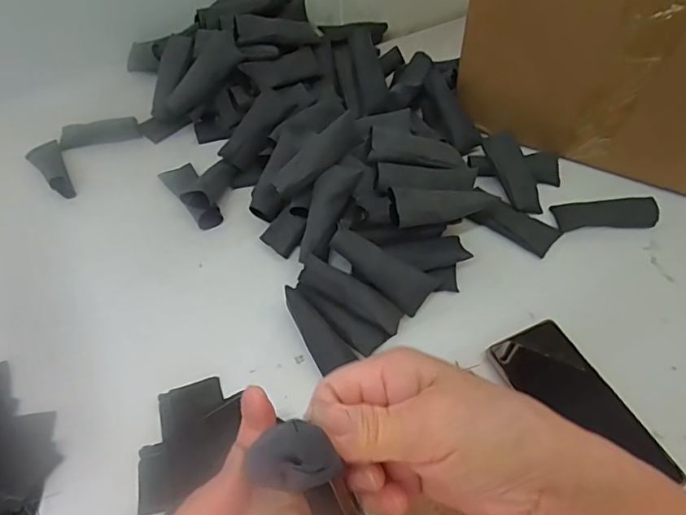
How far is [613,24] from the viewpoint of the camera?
476 millimetres

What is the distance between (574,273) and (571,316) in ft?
0.170

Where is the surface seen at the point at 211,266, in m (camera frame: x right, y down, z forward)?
(-0.140, 0.010, 0.546)

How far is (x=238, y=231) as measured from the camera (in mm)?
572

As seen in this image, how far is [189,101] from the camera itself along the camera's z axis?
61.3 cm

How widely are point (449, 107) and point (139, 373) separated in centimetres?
45.7

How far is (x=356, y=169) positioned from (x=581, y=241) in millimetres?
251

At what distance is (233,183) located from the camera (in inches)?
24.54

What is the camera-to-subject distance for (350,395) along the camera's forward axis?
226 millimetres

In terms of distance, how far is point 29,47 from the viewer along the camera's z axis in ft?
2.823

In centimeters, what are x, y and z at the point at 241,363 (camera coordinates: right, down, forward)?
(-9.5, 9.8, 47.5)

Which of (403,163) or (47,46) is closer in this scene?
(403,163)

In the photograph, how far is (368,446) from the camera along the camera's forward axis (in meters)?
0.204

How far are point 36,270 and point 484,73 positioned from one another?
0.544 metres

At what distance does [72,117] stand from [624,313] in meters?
0.734

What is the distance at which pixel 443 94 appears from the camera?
62.6 centimetres

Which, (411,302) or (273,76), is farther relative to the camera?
(273,76)

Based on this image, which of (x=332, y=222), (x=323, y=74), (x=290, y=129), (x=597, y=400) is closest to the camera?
(x=597, y=400)

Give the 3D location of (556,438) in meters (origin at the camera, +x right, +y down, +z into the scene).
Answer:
(0.084, 0.071, 0.200)

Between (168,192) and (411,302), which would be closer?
(411,302)

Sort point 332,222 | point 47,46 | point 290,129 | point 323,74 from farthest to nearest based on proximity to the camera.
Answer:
point 47,46 > point 323,74 > point 290,129 > point 332,222

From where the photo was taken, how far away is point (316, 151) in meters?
0.505

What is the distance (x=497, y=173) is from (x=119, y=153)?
0.466 m
